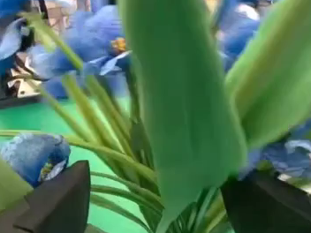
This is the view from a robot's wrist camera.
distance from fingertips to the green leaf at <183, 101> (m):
0.039
